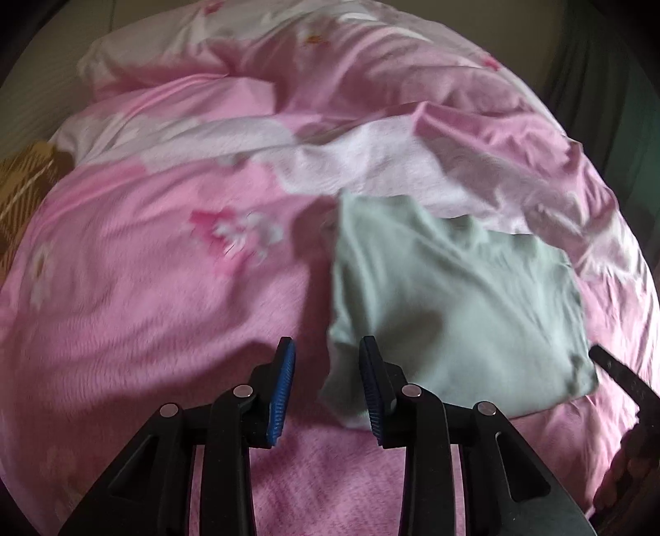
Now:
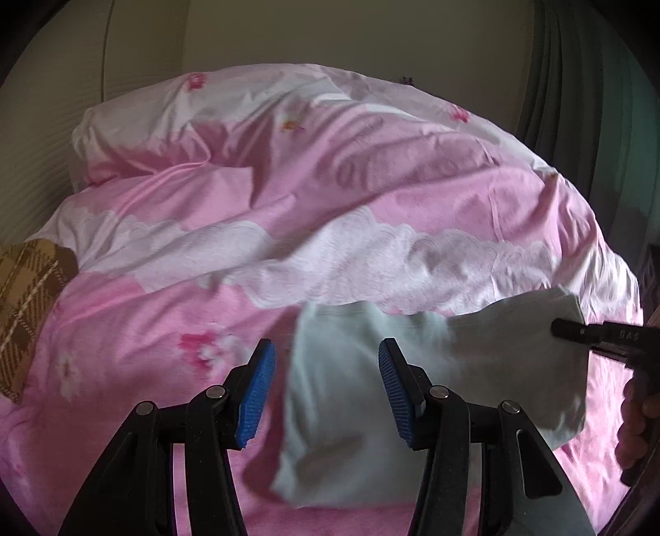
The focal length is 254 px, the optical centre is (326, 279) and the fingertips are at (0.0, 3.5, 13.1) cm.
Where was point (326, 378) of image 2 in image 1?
[382, 254]
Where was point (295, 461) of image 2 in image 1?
[350, 352]
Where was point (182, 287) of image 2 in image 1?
[197, 165]
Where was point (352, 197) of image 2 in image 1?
[384, 112]
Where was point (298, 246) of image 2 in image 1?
[335, 138]
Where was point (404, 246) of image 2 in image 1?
[440, 161]
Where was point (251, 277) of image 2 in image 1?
[285, 156]
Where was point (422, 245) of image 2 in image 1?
[458, 165]
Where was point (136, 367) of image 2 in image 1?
[128, 243]
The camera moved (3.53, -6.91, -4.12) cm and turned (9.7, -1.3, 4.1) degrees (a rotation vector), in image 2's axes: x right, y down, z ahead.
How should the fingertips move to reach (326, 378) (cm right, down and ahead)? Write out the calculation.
Same point in image 1: (382, 254)
Lens distortion: small
Corrected for the turn = (382, 254) rotated by (-9.7, 1.3, -4.1) degrees = (387, 293)
Disparity in y = 293 - 378 = -85 px
Pixels from centre = 293 - 279 = 14 px
Depth = (focal length * move down - pixels from centre * move ahead) / disparity = (254 * (-6.91) - 14 * (-4.12)) / (-85) = (-1755.14 - (-57.68)) / (-85) = -1697.46 / (-85) = 20.0 cm
Right of the camera ≈ 0.0 cm
Down from the camera ≈ 8.2 cm
From the fingertips = (right, down, depth) - fingertips = (0.0, 8.2, 20.0) - (0.0, 3.5, 13.1) = (0.0, 4.7, 6.9) cm
Between the fingers? no
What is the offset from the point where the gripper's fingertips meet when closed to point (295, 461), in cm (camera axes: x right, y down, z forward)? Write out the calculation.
Same point in image 1: (350, 352)
Lens distortion: too large to triangulate
Depth ≈ 14.5 cm
Right of the camera ≈ -2.2 cm
Down from the camera ≈ 12.8 cm
From the fingertips = (right, down, depth) - fingertips = (-2.2, 12.8, 14.5) - (0.0, 3.5, 13.1) = (-2.2, 9.3, 1.4) cm
Between the fingers? no
